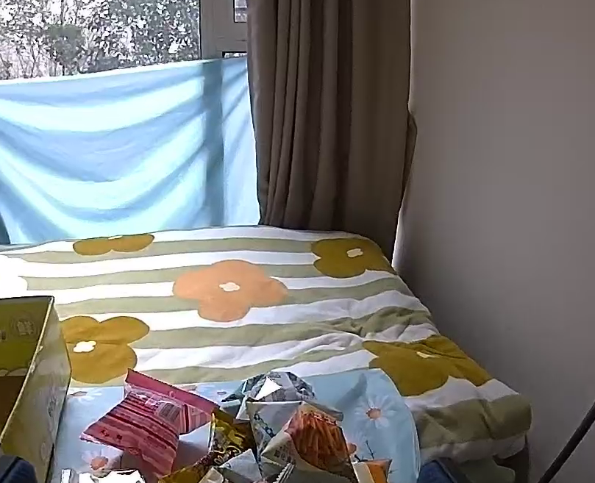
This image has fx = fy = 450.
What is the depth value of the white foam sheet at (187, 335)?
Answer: This image doesn't seem to have a white foam sheet in it.
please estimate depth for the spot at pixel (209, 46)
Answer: 1.69 metres.
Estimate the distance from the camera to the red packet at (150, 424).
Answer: 0.42 metres.
